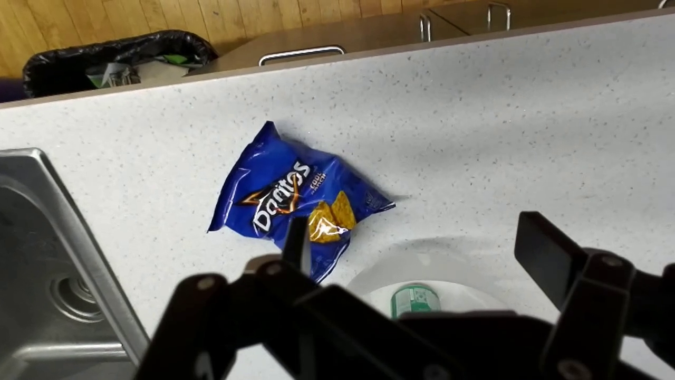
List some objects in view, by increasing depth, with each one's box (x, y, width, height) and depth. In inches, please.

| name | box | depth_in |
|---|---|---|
| blue doritos chip bag | [209, 121, 185, 161] | 14.4 |
| green can | [391, 283, 50, 36] | 16.6 |
| stainless steel sink | [0, 149, 148, 231] | 28.0 |
| black trash bin | [23, 30, 195, 68] | 30.8 |

